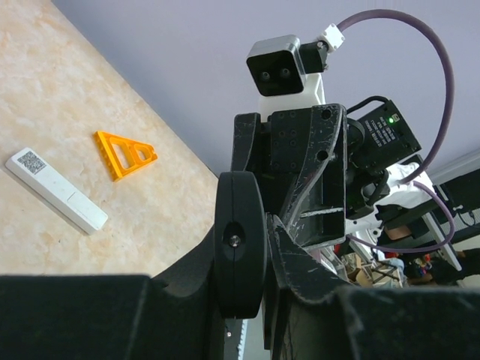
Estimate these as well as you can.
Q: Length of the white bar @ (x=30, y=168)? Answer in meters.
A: 0.148 m
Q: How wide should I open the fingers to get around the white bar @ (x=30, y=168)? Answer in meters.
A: 0.039 m
